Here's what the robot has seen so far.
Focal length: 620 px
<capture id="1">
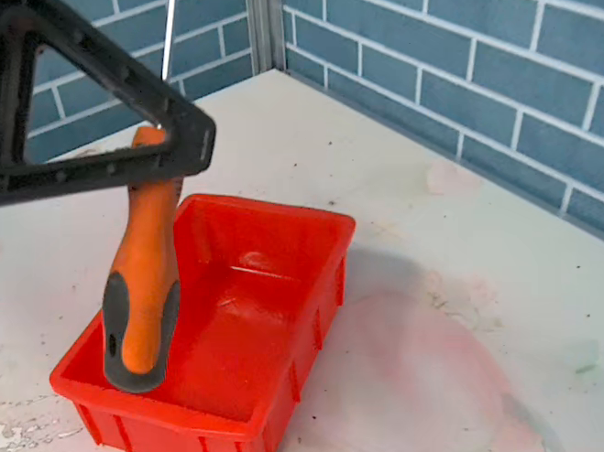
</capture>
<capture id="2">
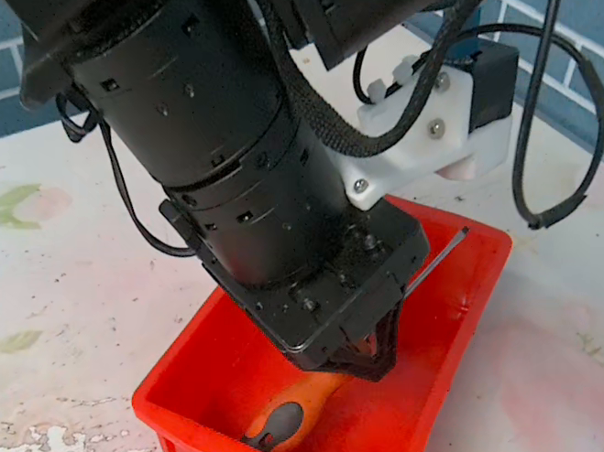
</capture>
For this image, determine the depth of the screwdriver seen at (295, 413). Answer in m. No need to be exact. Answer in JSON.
{"value_m": 0.33}
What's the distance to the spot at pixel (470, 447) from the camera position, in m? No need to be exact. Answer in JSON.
{"value_m": 0.33}
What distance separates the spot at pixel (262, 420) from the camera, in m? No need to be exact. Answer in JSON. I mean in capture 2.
{"value_m": 0.34}
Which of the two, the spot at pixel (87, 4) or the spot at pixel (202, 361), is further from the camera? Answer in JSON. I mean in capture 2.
{"value": "spot at pixel (202, 361)"}
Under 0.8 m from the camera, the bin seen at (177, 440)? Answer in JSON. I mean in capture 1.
{"value": true}
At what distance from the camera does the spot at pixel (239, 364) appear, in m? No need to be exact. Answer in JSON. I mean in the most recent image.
{"value_m": 0.37}
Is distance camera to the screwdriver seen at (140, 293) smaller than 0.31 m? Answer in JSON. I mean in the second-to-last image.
{"value": true}
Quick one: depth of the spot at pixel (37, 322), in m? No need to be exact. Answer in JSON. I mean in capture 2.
{"value_m": 0.40}
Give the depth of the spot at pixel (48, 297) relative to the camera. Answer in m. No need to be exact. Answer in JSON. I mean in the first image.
{"value_m": 0.50}
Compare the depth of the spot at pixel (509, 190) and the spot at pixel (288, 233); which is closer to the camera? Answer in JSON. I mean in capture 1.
{"value": "spot at pixel (288, 233)"}
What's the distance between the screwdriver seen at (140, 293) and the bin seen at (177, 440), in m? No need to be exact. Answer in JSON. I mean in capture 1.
{"value_m": 0.16}
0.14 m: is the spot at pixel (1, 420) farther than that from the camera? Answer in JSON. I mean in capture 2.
{"value": true}
